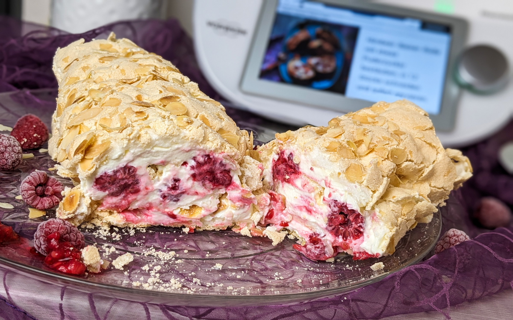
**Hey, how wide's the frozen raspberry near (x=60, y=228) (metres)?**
Looks like 0.020 metres.

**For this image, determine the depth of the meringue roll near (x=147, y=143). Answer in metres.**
It's roughly 0.334 metres from the lens.

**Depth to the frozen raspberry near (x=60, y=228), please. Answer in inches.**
Depth: 12.5 inches.

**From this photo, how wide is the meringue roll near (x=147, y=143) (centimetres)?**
Maybe 8.5 centimetres.

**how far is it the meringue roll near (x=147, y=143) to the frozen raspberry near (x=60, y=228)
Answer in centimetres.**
My estimate is 5.3 centimetres.

